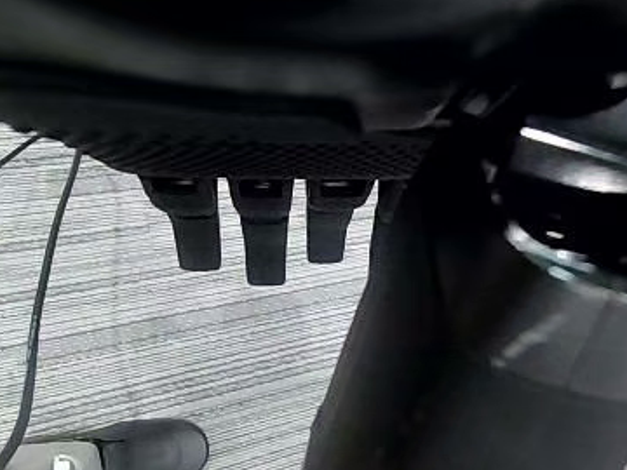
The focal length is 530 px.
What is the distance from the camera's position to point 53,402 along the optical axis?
20.75 inches

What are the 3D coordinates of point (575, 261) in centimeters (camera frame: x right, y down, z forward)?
(2.7, 0.3, 5.6)

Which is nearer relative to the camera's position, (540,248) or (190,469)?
(540,248)

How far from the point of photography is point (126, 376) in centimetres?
55.2

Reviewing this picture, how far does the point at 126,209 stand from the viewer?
0.593 m

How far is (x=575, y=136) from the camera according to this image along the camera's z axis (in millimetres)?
61

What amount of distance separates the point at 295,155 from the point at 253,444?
547 millimetres

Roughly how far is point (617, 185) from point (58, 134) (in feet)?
0.240

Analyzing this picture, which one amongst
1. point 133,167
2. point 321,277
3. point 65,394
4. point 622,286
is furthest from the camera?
point 321,277

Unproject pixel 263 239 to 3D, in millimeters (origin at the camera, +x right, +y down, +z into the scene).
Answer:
(-17, 2, 179)

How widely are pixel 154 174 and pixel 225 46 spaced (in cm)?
5.1

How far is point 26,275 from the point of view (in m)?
0.547

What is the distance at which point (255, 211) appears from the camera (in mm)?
153

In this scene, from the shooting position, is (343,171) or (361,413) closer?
(361,413)

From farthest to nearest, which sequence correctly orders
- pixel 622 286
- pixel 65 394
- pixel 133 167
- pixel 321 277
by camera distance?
pixel 321 277
pixel 65 394
pixel 133 167
pixel 622 286

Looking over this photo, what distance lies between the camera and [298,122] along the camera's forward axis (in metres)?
0.069

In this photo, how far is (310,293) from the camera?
0.633 meters

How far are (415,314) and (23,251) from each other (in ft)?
1.904

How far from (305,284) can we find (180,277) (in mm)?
147

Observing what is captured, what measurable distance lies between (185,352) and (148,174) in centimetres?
50.5

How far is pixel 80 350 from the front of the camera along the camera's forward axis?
54.6 centimetres

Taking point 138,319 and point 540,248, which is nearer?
point 540,248

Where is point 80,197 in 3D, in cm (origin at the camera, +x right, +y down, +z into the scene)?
(-25.4, -3.9, 58.2)
